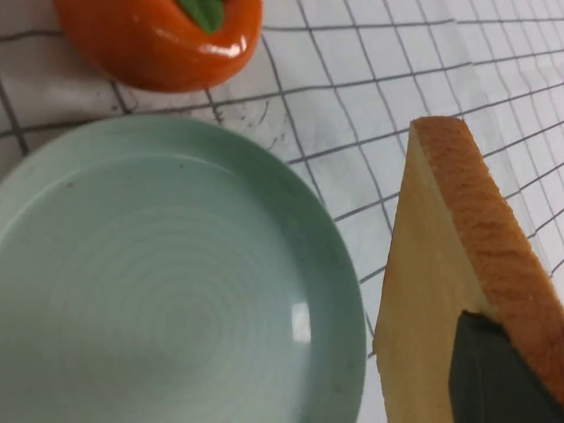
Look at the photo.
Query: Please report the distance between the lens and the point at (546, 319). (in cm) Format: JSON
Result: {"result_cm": 9.9}
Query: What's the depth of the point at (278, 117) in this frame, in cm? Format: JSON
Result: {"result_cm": 31.6}
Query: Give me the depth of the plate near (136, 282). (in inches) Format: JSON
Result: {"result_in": 8.9}
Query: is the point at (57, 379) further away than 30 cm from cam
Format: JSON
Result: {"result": false}
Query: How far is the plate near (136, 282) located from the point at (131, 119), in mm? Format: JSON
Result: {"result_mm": 69}
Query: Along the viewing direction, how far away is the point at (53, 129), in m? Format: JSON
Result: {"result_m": 0.227}
